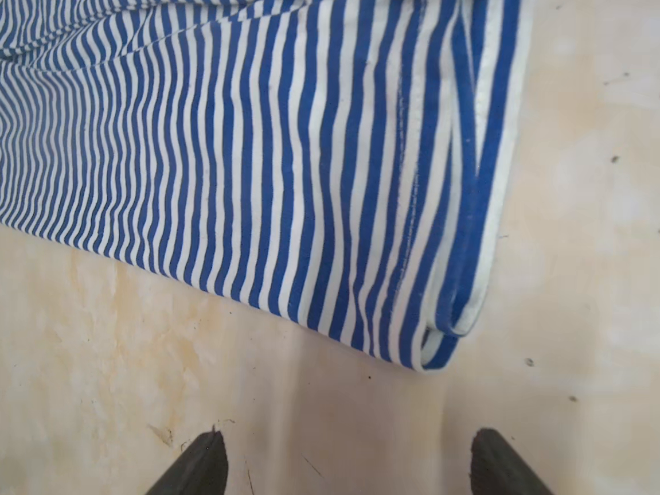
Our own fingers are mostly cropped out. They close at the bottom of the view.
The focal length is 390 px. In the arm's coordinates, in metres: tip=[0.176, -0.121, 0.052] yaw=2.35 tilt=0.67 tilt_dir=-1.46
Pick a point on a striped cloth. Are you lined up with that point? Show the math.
Striped cloth: at (221, 93)
Spot straight below the gripper: (411, 387)
Error right in the picture ≈ -0.083 m
Error up in the picture ≈ 0.104 m
Picture right, in the arm's axes = (cos(yaw), sin(yaw)) = (cos(2.35), sin(2.35)) = (-0.703, 0.711)
Picture up, in the arm's axes = (-sin(yaw), cos(yaw)) = (-0.711, -0.703)
Move = error right × picture right + error up × picture up = -0.083 × (-0.703, 0.711) + 0.104 × (-0.711, -0.703) = (-0.016, -0.132) m
Goal = tip + move = (0.176, -0.121) + (-0.016, -0.132) = (0.160, -0.253) m
Distance to move = √((-0.016)² + (-0.132)²) = 0.133 m
Lined up (within 0.02 m)? 0.133 ≥ 0.02, so no
